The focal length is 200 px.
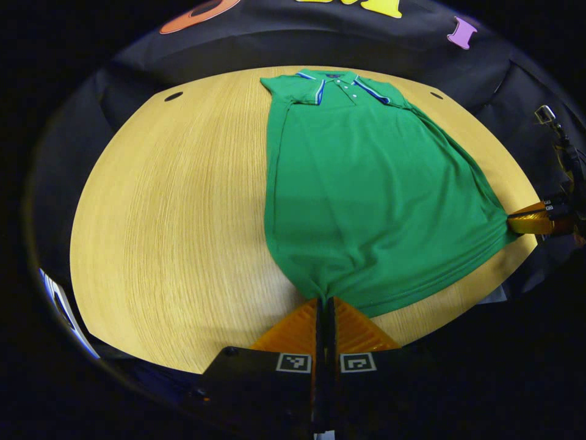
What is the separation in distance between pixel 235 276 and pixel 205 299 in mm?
38

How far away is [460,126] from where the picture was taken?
29.6cm

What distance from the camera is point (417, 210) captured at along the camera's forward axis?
0.575ft

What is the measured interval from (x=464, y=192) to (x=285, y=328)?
10.80 inches

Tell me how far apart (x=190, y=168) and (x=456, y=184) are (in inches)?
13.56

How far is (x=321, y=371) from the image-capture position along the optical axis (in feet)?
0.205

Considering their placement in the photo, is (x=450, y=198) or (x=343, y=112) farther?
(x=343, y=112)

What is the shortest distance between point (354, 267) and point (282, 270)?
6.0 centimetres

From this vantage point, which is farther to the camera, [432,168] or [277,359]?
[432,168]

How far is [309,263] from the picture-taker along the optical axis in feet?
0.511

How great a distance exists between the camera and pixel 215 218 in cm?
17.8

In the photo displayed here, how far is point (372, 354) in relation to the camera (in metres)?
0.060

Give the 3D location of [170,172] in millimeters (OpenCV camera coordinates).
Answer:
(-159, -68, 207)

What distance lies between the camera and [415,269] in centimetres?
14.7

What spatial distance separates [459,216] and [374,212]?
0.119 meters

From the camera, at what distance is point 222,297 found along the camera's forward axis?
0.145 m

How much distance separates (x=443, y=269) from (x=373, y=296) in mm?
83

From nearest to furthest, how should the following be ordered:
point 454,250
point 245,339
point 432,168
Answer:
point 245,339
point 454,250
point 432,168

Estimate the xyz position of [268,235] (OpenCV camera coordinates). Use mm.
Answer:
(-21, 15, 168)

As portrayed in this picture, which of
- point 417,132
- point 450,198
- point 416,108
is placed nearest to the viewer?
point 450,198

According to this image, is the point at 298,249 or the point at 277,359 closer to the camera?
the point at 277,359

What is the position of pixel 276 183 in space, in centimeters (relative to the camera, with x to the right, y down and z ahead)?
(-1.8, -4.2, 19.4)

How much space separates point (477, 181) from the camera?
0.628 ft
